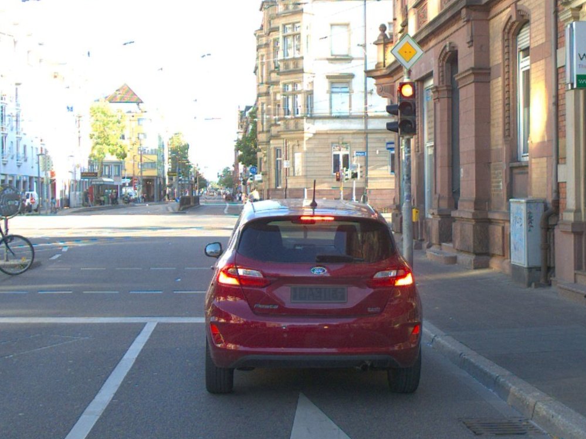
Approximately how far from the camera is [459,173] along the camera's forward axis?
20.1 m

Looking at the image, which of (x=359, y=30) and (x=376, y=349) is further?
(x=359, y=30)

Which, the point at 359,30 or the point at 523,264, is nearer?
the point at 523,264

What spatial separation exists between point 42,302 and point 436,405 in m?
8.03

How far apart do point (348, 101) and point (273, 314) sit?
59278 millimetres

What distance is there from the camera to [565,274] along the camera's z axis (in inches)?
532

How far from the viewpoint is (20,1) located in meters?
21.6

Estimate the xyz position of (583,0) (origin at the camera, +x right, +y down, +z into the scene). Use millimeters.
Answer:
(3901, -2791, 12470)

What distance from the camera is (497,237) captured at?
662 inches

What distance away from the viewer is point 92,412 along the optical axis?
6849mm

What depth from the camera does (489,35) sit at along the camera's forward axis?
17247mm

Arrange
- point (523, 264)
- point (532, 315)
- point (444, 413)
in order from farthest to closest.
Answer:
point (523, 264), point (532, 315), point (444, 413)

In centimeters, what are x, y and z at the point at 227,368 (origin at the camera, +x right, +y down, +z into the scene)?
(-49, 107, 720)

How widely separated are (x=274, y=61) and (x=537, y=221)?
59.6 m

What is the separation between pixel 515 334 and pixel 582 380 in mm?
2377

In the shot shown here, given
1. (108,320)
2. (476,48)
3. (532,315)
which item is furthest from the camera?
(476,48)

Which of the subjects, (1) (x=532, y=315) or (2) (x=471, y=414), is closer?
(2) (x=471, y=414)

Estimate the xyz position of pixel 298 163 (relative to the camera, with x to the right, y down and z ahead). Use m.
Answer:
(0.42, -3.74, 66.03)

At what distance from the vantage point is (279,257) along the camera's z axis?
6.84 m

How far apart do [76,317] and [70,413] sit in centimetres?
523

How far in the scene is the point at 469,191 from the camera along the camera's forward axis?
58.7ft

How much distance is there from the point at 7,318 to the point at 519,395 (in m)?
6.91

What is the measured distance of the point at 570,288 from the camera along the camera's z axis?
1250 centimetres
